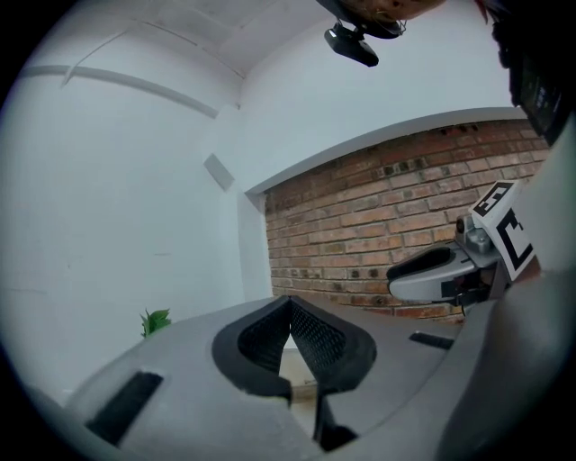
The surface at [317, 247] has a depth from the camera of 65.9 centimeters.
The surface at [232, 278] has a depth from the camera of 73.8 centimeters.
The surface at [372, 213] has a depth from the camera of 51.3 centimeters.
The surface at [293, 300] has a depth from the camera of 9.8 centimeters.
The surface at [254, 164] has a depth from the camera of 76.5 centimeters.
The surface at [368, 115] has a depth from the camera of 38.4 centimeters.
